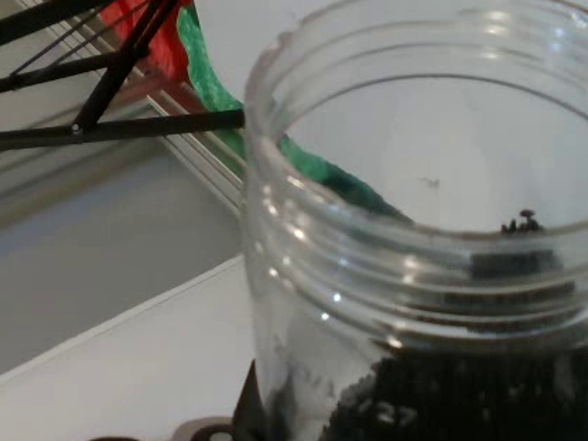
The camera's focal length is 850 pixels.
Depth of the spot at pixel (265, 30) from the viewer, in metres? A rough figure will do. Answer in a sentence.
The spot at pixel (265, 30) appears at a camera distance of 0.60 m.

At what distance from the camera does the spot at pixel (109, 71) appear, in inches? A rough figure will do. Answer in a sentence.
In this image, the depth of the spot at pixel (109, 71) is roughly 29 in.

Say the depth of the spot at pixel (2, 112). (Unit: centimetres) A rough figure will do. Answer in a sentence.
Measured from the camera, the spot at pixel (2, 112) is 108 cm away.

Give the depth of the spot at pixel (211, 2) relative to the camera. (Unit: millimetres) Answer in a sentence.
Relative to the camera, the spot at pixel (211, 2) sits at a depth of 665 mm.

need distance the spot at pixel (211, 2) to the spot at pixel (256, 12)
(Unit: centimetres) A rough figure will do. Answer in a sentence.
The estimated distance from the spot at pixel (256, 12) to the spot at pixel (211, 2) is 8 cm.

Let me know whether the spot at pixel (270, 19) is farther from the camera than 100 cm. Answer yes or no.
no

